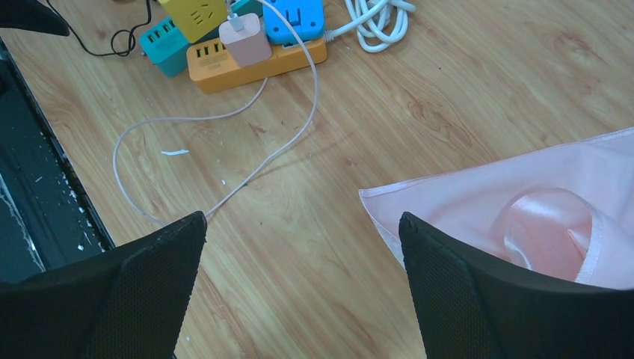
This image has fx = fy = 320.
Which is nearer to bumping into the top border of the picture: the orange power strip at (217,74) or the yellow cube socket at (199,15)?
the yellow cube socket
Is the yellow cube socket at (199,15)'s pixel column index in the image lower than the blue plug at (309,30)'s?
yes
Would a robot that believes the blue plug at (309,30) is further left than the yellow cube socket at (199,15) in this view be mistaken?
yes
